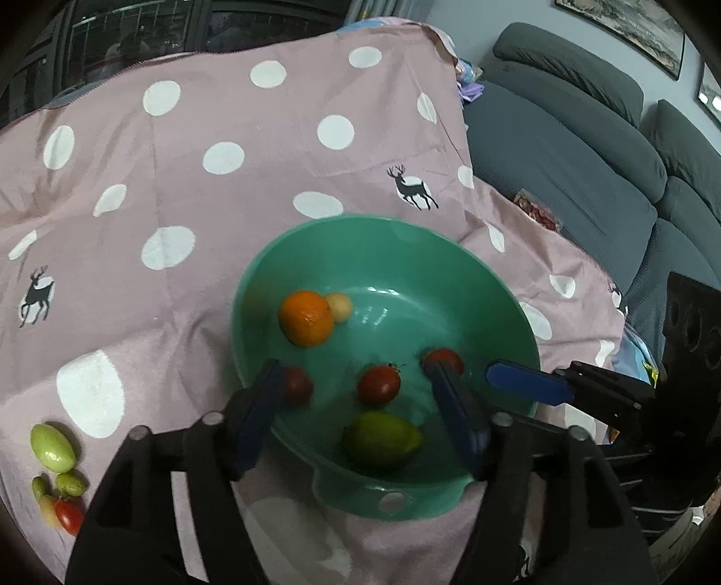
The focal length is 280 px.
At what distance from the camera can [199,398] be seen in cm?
14.5

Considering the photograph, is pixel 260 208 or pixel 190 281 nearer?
pixel 190 281

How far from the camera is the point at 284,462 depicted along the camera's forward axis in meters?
0.131

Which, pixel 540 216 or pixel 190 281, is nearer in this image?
pixel 190 281

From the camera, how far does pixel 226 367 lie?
16.0 centimetres

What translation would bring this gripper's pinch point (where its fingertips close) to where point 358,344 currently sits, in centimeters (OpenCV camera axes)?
(-0.2, 0.8, 10.0)

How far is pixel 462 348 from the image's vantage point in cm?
24.3

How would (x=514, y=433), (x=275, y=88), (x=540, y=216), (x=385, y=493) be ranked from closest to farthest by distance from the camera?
(x=514, y=433) → (x=385, y=493) → (x=275, y=88) → (x=540, y=216)

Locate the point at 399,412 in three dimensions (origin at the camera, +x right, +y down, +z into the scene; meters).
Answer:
(0.028, 0.090, 0.195)

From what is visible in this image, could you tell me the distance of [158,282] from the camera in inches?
8.52

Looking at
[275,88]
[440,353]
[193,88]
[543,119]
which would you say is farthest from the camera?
[543,119]

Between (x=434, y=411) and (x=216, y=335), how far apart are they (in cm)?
17.6

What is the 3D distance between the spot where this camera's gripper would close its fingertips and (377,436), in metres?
0.055

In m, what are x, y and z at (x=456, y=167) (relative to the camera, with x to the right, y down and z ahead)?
(0.205, -0.273, 0.528)

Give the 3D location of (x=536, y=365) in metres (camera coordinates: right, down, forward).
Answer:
(0.122, 0.050, 0.160)

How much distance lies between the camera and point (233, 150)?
365mm

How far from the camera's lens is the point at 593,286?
43.5 cm

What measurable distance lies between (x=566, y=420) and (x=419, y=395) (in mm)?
193

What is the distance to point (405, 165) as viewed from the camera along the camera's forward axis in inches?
18.54

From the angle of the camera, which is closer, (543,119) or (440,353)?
(440,353)

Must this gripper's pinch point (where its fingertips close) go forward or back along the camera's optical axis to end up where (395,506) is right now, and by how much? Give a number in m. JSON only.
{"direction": "back", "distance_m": 0.038}

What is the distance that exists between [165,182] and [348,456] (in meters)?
0.411

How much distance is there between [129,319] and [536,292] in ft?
1.769

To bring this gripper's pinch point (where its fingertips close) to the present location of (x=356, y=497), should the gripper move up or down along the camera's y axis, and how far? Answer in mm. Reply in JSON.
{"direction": "down", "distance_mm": 51}

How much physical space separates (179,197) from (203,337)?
0.808ft

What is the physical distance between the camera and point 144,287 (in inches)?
8.15

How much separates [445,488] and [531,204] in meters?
0.576
